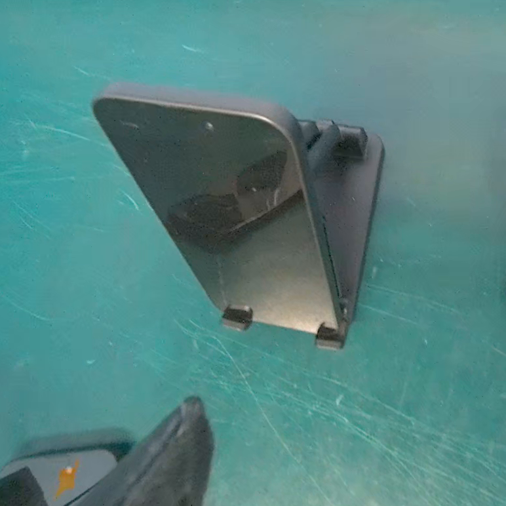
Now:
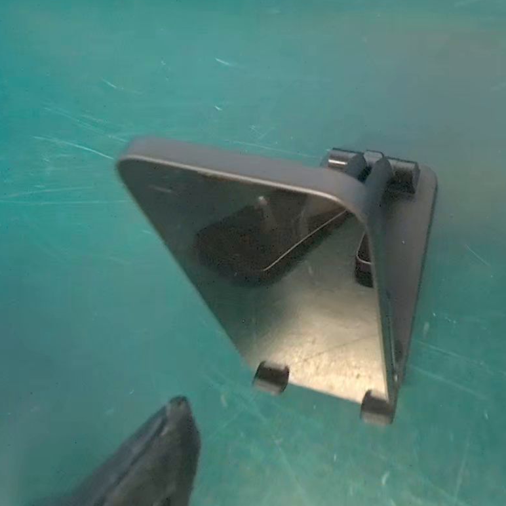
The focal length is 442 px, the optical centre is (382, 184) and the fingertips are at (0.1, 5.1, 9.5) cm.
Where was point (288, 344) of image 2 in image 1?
[252, 287]
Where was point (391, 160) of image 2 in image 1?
[340, 126]
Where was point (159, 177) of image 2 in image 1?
[127, 113]
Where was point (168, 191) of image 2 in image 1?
[135, 125]
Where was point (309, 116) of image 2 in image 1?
[269, 94]
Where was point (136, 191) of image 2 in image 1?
[108, 129]
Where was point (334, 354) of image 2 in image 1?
[292, 294]
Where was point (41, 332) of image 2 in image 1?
[23, 297]
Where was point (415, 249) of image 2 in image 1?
[363, 204]
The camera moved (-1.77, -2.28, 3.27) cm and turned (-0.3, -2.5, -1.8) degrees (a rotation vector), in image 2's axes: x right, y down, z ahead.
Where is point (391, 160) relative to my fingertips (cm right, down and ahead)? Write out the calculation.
In image 1: (340, 126)
Lens distortion: small, but non-square pixels can throw off triangulation
Estimated depth: about 25.8 cm
Right of the camera = (x - centre x) * depth / focal length = (391 - 382) * 25.8 / 442 = 0.5 cm
Down from the camera = (y - centre y) * depth / focal length = (160 - 184) * 25.8 / 442 = -1.4 cm
Offset = (right, down, depth) - fingertips = (0.5, -1.4, 25.8) - (0.1, 5.1, 9.5) = (0.4, -6.5, 16.3) cm
Between the fingers? no
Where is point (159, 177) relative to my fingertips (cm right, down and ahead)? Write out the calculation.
In image 1: (127, 113)
Lens distortion: small
Corrected for the turn = (127, 113) rotated by (0.3, 2.5, 1.8) degrees = (154, 105)
Disparity in y = 105 - 177 = -72 px
Pixels from centre = 105 - 184 = -79 px
Depth = (focal length * move down - pixels from centre * move ahead) / disparity = (442 * (-2.28) - (-79) * 3.27) / (-72) = (-1007.76 - (-258.33)) / (-72) = -749.43 / (-72) = 10.4 cm
Right of the camera = (x - centre x) * depth / focal length = (159 - 382) * 10.4 / 442 = -5.2 cm
Down from the camera = (y - centre y) * depth / focal length = (177 - 184) * 10.4 / 442 = -0.2 cm
Offset = (right, down, depth) - fingertips = (-5.2, -0.2, 10.4) - (0.1, 5.1, 9.5) = (-5.3, -5.3, 0.9) cm
Between the fingers? no
